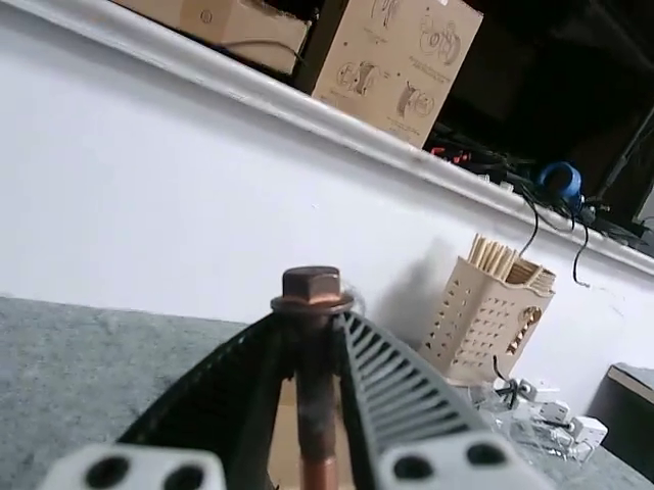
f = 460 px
Question: Compute the depth of the copper bolt at column 310, row 291 in camera coordinates.
(1) 166 millimetres
(2) 115 millimetres
(3) 241 millimetres
(4) 349 millimetres
Answer: (2) 115 millimetres

Question: how far the copper bolt at column 310, row 291 from the point at column 92, row 474
(1) 22 millimetres
(2) 36 millimetres
(3) 13 millimetres
(4) 59 millimetres
Answer: (4) 59 millimetres

Question: Quick one: depth of the point at column 604, row 17?
(1) 482 millimetres
(2) 277 millimetres
(3) 839 millimetres
Answer: (3) 839 millimetres

Question: Is the point at column 316, row 151 or is the point at column 592, row 76 the farther one from the camera?
(1) the point at column 592, row 76
(2) the point at column 316, row 151
Answer: (1) the point at column 592, row 76

Question: Could you estimate how far the point at column 633, row 341 is from the camera?
(1) 369 millimetres
(2) 229 millimetres
(3) 959 millimetres
(4) 595 millimetres
Answer: (3) 959 millimetres

Question: What's the distance to the point at column 328, row 317 from the camera position?
(1) 116 millimetres
(2) 391 millimetres
(3) 213 millimetres
Answer: (1) 116 millimetres

Question: From where the camera sits, does the point at column 535, row 93 lie nearer than the point at column 92, row 474?
(1) Yes
(2) No
Answer: (2) No

